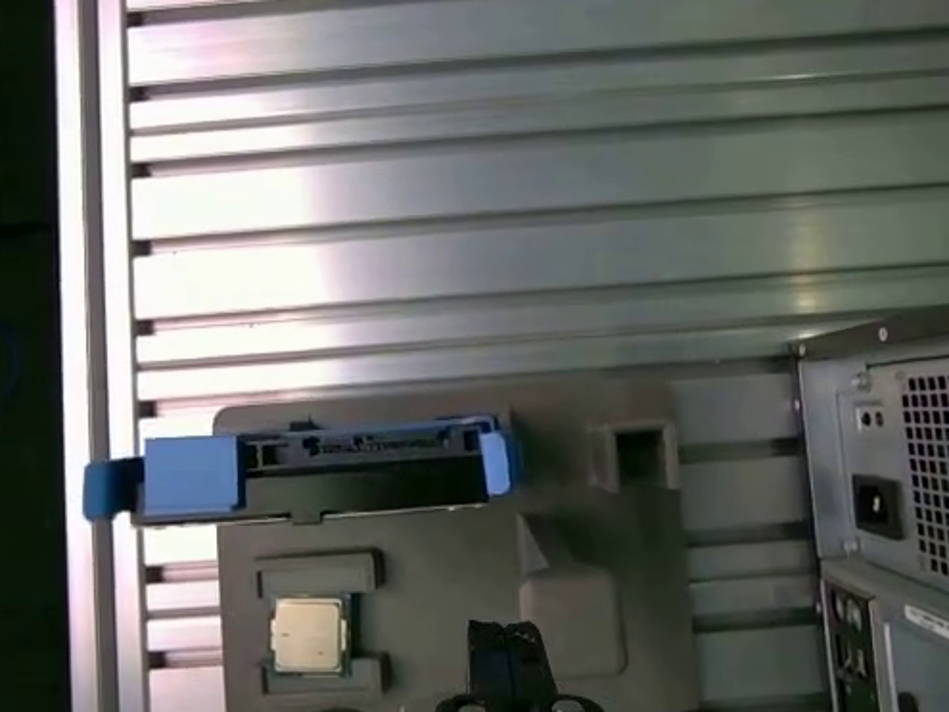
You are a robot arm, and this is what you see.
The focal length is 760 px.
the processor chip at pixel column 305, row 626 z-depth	34cm.
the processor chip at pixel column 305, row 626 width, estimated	3cm.
